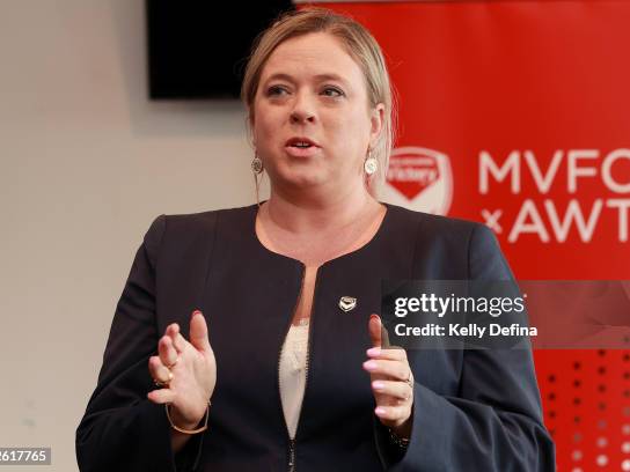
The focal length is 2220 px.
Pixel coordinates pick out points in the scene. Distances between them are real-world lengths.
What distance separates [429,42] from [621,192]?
30.8 inches

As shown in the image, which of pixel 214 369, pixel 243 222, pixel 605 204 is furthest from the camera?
pixel 605 204

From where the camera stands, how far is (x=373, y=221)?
436cm

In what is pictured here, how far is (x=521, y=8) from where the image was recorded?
6.99 m

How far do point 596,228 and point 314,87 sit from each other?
2735 mm

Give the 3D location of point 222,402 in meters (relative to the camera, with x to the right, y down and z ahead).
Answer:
(-0.16, 0.29, 3.92)

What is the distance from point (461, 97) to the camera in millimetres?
6992

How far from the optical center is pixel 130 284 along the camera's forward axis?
428 centimetres

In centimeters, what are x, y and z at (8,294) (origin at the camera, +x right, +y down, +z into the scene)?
(-102, 20, 744)

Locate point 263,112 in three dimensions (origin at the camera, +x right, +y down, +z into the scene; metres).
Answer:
(-0.10, -0.24, 4.26)

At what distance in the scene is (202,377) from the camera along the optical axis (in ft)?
12.0

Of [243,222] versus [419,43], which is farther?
[419,43]

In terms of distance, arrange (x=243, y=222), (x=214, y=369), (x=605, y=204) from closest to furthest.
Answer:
1. (x=214, y=369)
2. (x=243, y=222)
3. (x=605, y=204)

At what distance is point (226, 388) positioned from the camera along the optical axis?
154 inches

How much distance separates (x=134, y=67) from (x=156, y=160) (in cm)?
32

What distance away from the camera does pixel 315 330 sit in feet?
13.0

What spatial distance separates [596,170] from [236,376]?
123 inches

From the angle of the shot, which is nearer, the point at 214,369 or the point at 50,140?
the point at 214,369

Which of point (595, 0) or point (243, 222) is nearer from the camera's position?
point (243, 222)

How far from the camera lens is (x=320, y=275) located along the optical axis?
4.12 metres

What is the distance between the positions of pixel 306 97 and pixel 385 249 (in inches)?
12.8

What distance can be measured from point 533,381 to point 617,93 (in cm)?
295

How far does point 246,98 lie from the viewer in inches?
178
